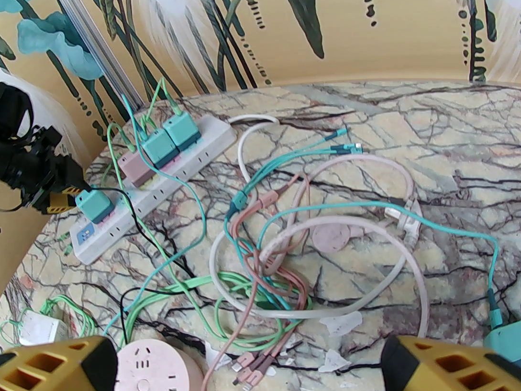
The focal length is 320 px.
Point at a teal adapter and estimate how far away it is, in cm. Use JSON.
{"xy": [181, 128], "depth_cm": 44.8}
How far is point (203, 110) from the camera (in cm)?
60.3
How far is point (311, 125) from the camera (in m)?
0.45
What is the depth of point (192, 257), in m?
0.36
